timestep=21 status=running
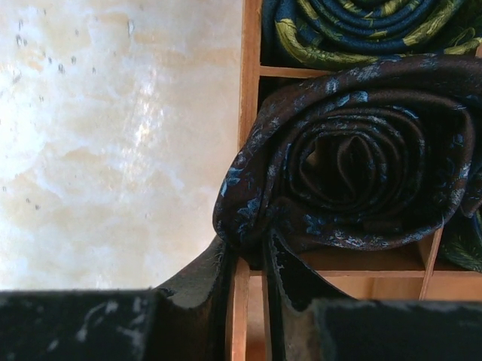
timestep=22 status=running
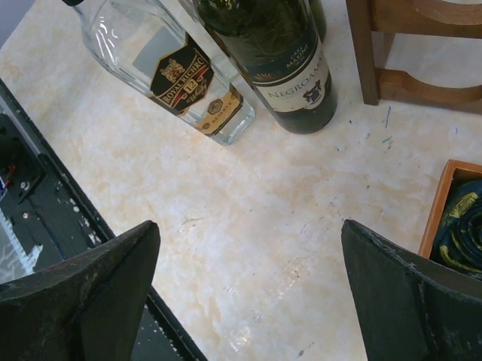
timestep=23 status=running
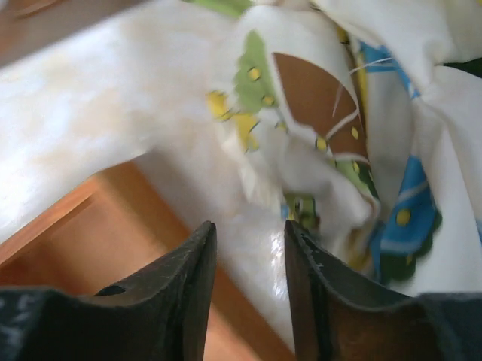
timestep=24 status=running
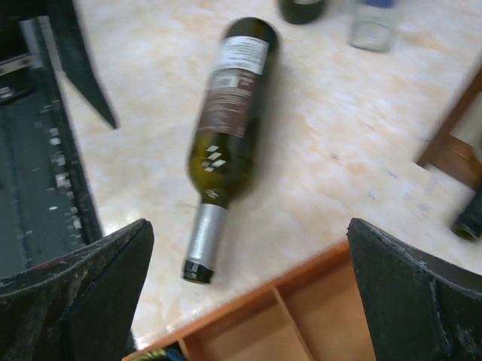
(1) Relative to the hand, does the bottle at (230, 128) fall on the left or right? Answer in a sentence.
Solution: The side of the gripper that the bottle at (230, 128) is on is the left.
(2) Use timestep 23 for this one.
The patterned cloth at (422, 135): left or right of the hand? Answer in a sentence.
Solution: The patterned cloth at (422, 135) is positioned to the gripper's right.
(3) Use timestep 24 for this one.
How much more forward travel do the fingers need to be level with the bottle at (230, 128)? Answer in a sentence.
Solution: Ignoring sideways offset, the bottle at (230, 128) is ahead of the fingertips along the tool axis by 15.5 cm.
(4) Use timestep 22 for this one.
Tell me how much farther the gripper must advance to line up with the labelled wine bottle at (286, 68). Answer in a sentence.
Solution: The fingertips would draw level with the labelled wine bottle at (286, 68) after a forward move of 15.3 cm.
